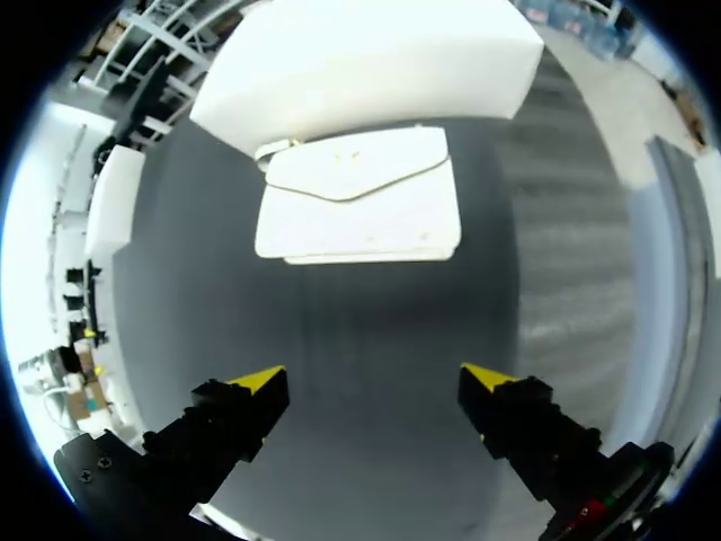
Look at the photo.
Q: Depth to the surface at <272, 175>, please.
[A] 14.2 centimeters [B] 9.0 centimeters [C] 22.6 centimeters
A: C
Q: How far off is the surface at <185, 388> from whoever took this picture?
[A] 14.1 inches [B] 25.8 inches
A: A
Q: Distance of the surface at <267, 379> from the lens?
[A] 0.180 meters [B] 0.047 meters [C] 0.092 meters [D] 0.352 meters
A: C
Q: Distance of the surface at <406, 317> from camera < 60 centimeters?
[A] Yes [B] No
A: A
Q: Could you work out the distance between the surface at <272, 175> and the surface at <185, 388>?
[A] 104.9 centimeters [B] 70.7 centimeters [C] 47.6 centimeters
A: C
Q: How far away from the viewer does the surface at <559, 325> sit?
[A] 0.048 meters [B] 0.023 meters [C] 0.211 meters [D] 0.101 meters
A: C
